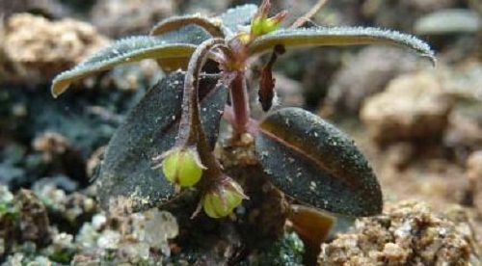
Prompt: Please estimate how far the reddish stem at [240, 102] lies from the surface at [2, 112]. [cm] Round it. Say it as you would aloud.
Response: Four centimetres.

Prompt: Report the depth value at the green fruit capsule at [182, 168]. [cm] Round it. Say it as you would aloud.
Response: Ten centimetres.

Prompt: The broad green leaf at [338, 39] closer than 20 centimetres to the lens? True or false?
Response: True.

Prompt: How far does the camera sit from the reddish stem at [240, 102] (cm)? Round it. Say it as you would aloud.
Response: Twelve centimetres.

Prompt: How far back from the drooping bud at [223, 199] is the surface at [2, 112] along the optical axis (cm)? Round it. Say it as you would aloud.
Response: Four centimetres.

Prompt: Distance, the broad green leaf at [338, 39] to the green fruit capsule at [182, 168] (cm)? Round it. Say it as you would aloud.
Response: Two centimetres.

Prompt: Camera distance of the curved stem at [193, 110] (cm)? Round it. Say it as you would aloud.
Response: Ten centimetres.

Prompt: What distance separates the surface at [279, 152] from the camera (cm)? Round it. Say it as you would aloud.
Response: Eleven centimetres.

